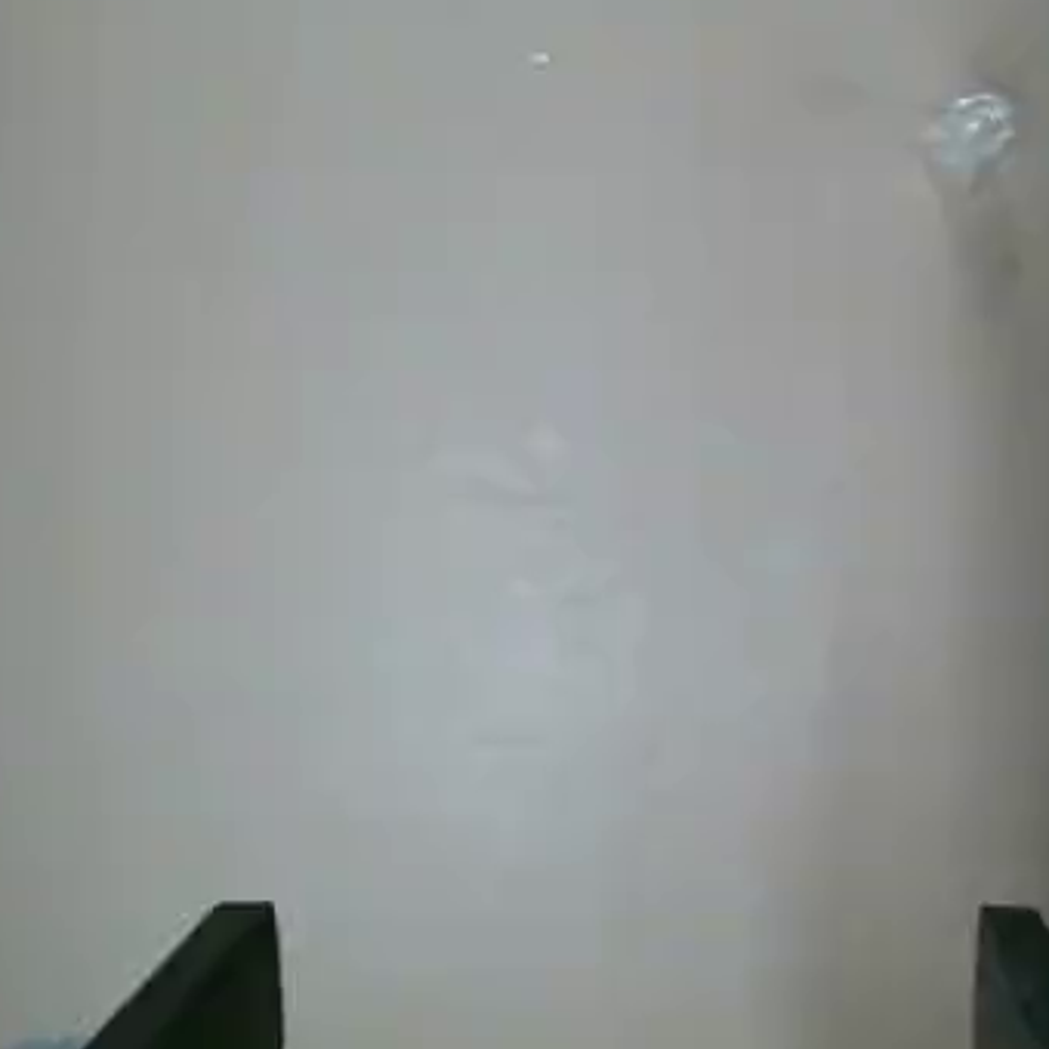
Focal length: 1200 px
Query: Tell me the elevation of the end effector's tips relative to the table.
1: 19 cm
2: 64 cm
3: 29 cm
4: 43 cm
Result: 4
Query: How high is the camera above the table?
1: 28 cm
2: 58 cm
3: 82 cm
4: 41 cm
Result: 2
